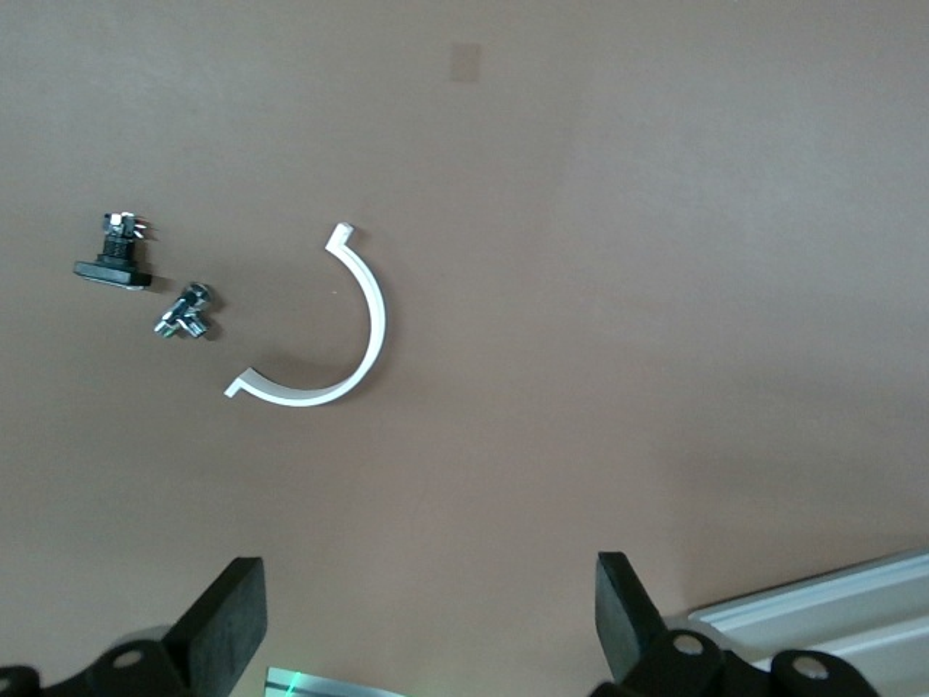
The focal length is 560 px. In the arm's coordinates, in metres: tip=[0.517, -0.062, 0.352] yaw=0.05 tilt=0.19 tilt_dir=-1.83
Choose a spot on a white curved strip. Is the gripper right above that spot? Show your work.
White curved strip: at (378, 321)
Spot straight below the gripper: (479, 318)
Offset right in the image ≈ -0.091 m
Offset up in the image ≈ 0.001 m
Image right, in the arm's axes = (cos(yaw), sin(yaw)) = (cos(0.05), sin(0.05)) = (0.999, 0.050)
Image up, in the arm's axes = (-sin(yaw), cos(yaw)) = (-0.050, 0.999)
Move = offset right × image right + offset up × image up = -0.091 × (0.999, 0.050) + 0.001 × (-0.050, 0.999) = (-0.091, -0.004) m
Goal = tip + move = (0.517, -0.062) + (-0.091, -0.004) = (0.426, -0.066) m
Length of the move = √((-0.091)² + (-0.004)²) = 0.091 m
Lined up (within 0.02 m)? 0.091 ≥ 0.02, so no
